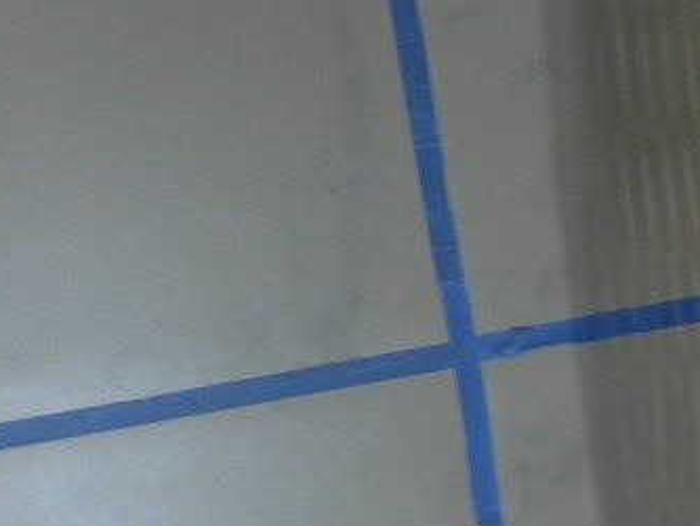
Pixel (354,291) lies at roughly 35 cm from the camera.
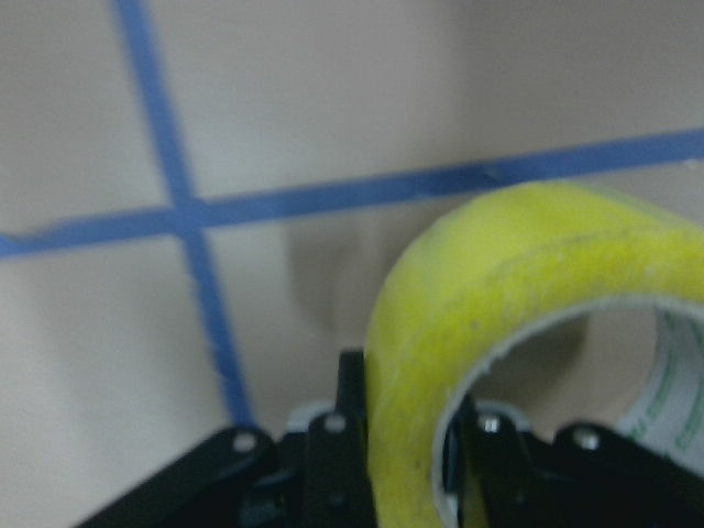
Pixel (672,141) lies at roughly 16 cm from the camera.
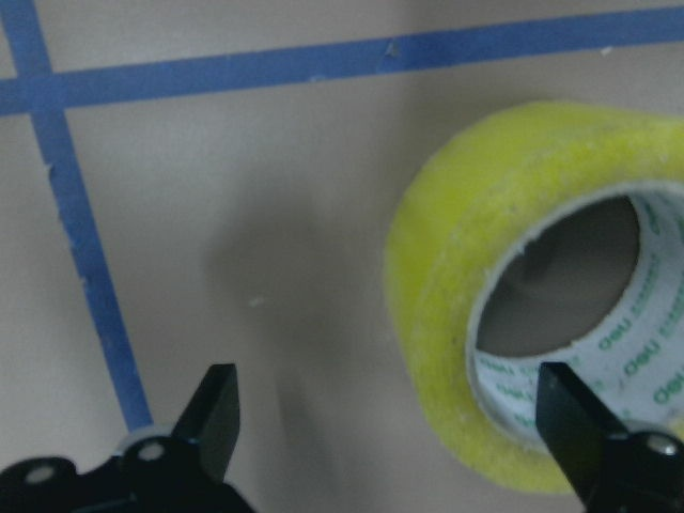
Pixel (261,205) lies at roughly 16 cm from the camera.
